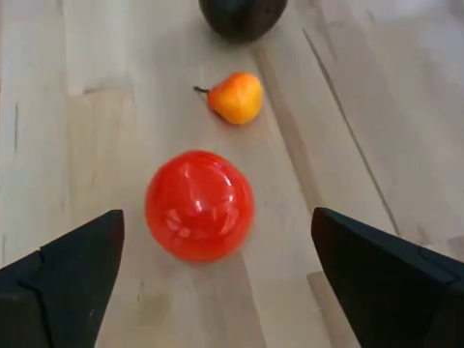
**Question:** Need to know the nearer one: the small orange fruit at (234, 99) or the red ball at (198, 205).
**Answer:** the red ball

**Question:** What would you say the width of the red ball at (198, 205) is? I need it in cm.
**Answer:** 5.2 cm

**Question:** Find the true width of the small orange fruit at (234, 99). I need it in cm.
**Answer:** 3.4 cm

